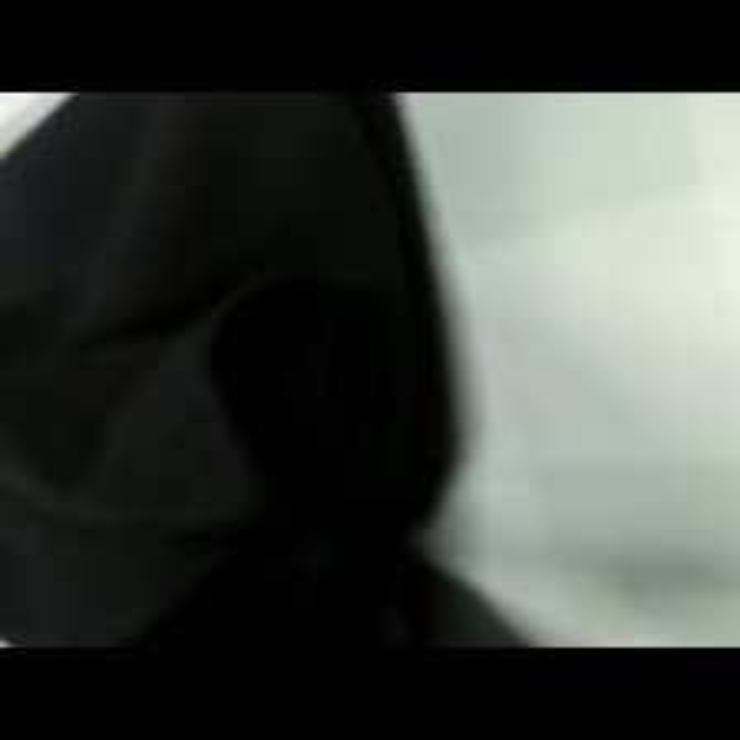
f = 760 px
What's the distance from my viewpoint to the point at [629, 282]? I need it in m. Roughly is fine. 0.12m
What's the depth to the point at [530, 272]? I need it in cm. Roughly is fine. 13cm
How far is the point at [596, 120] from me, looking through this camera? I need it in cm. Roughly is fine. 12cm
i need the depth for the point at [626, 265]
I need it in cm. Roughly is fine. 12cm
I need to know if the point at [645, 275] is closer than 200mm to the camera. yes
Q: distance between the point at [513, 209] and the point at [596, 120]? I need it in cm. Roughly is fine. 2cm
